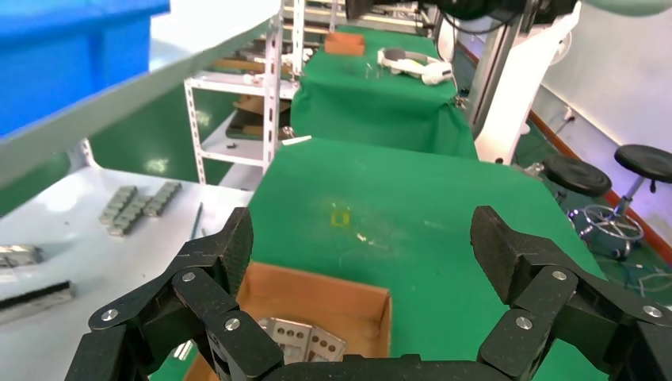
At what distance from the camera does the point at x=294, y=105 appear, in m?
1.3
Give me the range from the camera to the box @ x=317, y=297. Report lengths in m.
0.4
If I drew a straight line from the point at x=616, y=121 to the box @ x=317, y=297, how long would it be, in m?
2.8
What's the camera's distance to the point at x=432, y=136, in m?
1.3
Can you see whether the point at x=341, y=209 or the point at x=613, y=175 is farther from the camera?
point at x=613, y=175
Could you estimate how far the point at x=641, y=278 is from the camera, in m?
1.8
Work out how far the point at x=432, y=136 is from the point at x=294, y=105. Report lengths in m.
0.5
